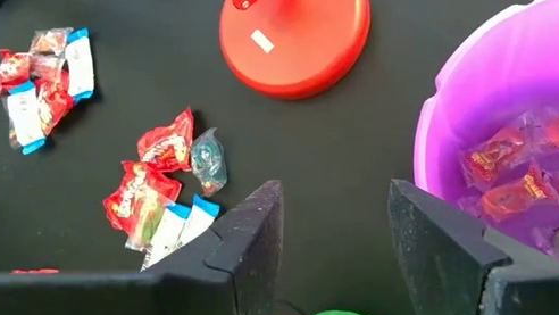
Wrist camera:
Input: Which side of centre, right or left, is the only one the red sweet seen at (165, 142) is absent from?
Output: right
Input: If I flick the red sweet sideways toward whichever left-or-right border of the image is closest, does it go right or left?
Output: left
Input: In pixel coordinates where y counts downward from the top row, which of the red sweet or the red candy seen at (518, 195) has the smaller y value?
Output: the red sweet
